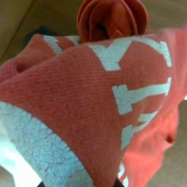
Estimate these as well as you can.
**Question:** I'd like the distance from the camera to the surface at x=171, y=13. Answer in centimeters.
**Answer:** 36.6cm

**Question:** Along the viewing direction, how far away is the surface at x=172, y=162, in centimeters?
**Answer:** 33.4cm

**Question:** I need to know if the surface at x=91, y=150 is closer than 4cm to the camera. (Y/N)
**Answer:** N

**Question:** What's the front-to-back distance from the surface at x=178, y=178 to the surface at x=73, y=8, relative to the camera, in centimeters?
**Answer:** 6.7cm

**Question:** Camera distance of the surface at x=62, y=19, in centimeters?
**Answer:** 39.7cm

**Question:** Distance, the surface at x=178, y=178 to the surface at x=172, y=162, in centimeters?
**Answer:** 3.2cm

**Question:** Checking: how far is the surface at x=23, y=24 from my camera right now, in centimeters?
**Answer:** 41.0cm

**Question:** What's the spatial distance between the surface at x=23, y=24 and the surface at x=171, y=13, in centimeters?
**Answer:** 34.3cm

